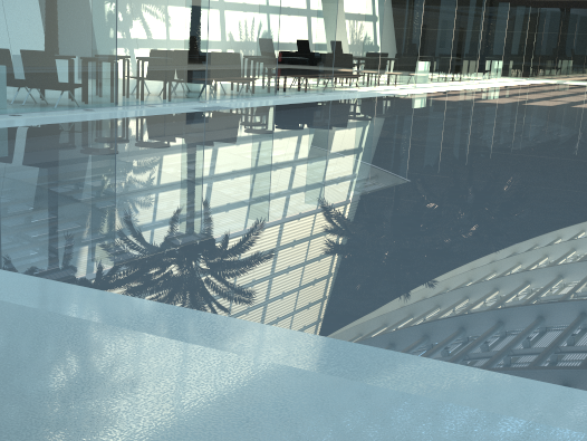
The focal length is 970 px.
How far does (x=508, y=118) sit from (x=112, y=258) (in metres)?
14.0

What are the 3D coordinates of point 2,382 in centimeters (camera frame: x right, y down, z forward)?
(-106, 58, 343)

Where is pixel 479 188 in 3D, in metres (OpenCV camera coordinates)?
(1.73, -0.28, 9.43)

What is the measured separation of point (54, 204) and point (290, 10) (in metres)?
15.0

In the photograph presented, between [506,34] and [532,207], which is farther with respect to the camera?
[506,34]

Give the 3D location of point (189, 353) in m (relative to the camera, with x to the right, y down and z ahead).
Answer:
(-0.42, 0.54, 3.91)

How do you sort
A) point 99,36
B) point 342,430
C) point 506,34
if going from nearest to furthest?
1. point 342,430
2. point 99,36
3. point 506,34

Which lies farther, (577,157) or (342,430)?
(577,157)

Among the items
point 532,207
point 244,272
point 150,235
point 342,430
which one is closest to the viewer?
point 342,430

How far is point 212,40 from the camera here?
1901cm

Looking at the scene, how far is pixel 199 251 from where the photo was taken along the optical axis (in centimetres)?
602

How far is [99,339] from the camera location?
4002 millimetres

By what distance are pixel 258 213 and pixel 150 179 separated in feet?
6.02

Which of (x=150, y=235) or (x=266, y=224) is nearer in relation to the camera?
(x=150, y=235)

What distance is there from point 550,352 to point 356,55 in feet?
69.5

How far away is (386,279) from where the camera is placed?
5574 millimetres

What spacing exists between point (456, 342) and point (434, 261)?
5.55 ft

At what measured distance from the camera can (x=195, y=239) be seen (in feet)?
20.9

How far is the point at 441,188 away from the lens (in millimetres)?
9303

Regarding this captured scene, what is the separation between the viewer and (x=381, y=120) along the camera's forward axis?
669 inches

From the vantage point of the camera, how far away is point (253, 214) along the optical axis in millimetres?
7389

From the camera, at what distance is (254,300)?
4.95 metres

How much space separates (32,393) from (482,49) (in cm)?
3222
